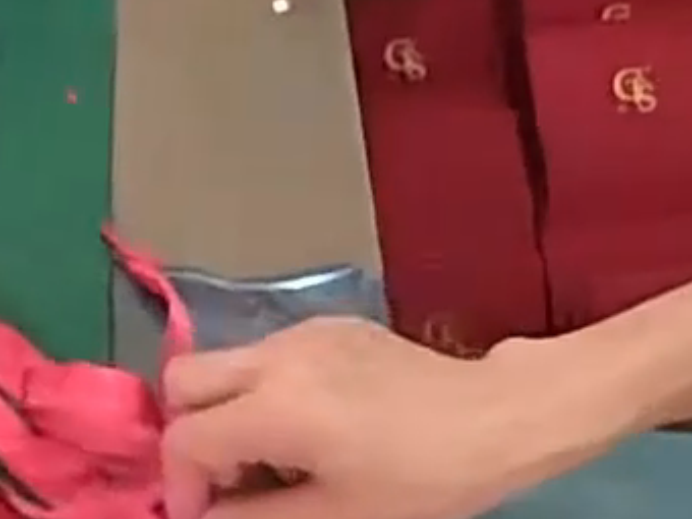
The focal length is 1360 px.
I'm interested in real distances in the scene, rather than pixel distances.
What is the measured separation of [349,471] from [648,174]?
538mm

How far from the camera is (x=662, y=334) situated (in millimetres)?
454

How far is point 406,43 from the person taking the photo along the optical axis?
95.9 cm

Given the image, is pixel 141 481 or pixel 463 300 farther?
pixel 463 300

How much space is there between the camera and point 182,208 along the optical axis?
22.21 inches

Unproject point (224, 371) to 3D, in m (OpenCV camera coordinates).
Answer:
(-0.042, 0.039, 0.469)

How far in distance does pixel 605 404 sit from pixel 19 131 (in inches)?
10.55

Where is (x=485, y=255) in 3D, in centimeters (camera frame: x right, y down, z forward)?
(9.3, -0.3, 92.0)

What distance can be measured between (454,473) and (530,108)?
50.8cm

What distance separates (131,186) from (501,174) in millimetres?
400

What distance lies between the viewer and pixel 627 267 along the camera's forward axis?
935mm

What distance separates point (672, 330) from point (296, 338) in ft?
0.413

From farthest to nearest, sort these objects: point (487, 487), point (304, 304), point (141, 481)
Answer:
point (304, 304) > point (141, 481) > point (487, 487)

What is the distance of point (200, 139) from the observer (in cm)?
57.5

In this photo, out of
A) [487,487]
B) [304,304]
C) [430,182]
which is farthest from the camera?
[430,182]

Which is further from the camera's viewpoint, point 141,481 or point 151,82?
point 151,82

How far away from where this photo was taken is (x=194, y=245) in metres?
0.564

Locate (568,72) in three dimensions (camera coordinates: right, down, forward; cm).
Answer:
(14.8, -12.5, 91.8)

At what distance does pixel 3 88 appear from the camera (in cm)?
56.8

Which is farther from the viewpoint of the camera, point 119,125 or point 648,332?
point 119,125

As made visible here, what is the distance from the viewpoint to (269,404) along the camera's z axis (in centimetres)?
44.8

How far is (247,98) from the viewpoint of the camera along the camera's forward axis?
1.920 ft

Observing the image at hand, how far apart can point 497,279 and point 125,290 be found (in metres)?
0.431
